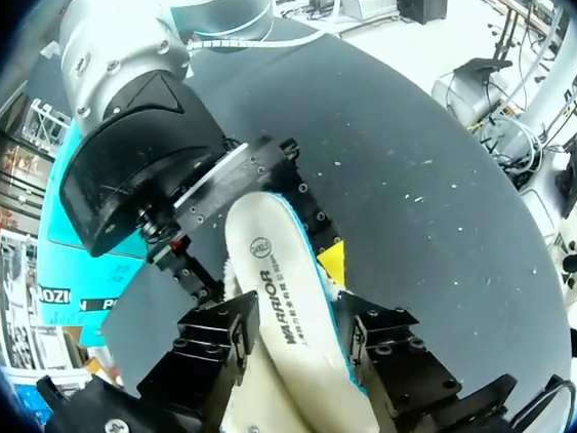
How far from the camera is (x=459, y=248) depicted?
13.3cm

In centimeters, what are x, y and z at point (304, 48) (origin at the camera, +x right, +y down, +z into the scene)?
(2.0, -23.9, 24.0)

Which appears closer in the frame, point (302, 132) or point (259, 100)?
point (302, 132)

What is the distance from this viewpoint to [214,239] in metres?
0.21

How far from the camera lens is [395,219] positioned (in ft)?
0.52

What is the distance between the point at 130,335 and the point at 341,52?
50.1cm

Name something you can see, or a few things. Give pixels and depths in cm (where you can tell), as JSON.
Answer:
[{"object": "shoe", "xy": [261, 432]}, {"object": "insole", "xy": [272, 273], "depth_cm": 11.2}, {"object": "shoebox", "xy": [56, 251]}]

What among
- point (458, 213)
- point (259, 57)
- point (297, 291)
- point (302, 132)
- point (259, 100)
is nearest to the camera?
point (297, 291)

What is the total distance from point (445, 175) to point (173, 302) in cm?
30.5

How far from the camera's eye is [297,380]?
3.93 inches

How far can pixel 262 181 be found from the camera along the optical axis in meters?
0.12

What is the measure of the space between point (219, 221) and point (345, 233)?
0.403ft

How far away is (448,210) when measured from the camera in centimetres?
14.3

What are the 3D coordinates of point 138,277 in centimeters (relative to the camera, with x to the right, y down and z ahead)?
(-20.8, 8.3, 23.9)

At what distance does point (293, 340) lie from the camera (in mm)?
103

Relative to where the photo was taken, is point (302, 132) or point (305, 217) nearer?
point (305, 217)

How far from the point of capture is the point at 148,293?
22.7 centimetres

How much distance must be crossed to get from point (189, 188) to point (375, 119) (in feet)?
0.57
